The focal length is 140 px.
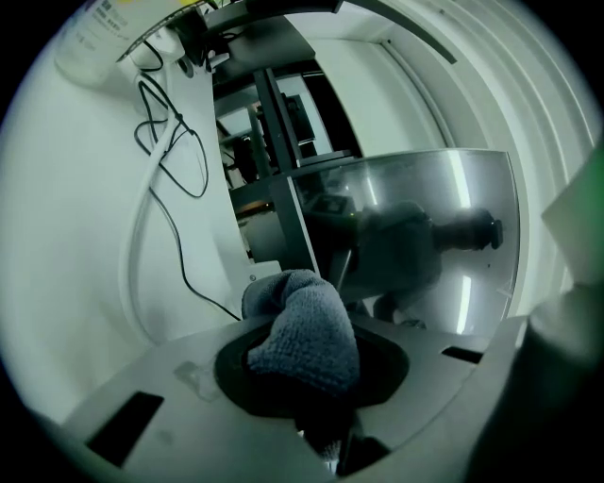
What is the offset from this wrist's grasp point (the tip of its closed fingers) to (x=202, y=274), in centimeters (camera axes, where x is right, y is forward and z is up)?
(-11.8, 2.4, 1.6)

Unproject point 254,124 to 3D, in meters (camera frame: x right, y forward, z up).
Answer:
(-0.423, 0.984, 1.000)

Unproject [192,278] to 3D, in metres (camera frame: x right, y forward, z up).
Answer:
(-0.111, 0.118, -0.038)

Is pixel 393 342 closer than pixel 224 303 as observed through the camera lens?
Yes

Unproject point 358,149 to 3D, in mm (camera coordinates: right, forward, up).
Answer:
(219, 501, 370)

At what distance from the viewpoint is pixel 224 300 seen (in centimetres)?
15.5

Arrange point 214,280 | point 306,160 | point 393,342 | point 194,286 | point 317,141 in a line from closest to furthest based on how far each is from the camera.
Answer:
point 393,342 < point 194,286 < point 214,280 < point 306,160 < point 317,141

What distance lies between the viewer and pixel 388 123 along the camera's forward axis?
472 millimetres

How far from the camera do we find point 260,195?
0.52 metres

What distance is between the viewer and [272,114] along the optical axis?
1.730 ft

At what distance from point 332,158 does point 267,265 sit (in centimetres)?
52.5

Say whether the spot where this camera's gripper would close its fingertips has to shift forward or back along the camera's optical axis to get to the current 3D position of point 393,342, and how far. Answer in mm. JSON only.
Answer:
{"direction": "back", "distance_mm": 58}

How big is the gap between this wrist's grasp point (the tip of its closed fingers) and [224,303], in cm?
11.6

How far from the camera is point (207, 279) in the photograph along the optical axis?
0.455 ft

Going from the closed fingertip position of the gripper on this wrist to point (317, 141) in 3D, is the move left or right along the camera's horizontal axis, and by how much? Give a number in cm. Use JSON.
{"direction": "right", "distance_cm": 11.4}

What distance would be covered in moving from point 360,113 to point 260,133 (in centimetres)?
87.8

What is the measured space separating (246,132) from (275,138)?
4.187 feet

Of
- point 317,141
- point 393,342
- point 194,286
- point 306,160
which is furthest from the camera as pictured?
point 317,141

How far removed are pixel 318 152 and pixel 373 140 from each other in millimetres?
783

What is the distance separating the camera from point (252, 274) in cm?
22.2

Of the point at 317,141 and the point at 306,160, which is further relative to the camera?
the point at 317,141

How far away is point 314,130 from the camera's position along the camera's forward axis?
109.6 centimetres

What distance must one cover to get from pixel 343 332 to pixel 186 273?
14.3 cm

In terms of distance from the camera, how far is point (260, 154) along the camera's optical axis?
1014mm

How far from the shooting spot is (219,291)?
0.496 feet

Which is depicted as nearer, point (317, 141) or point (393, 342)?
point (393, 342)
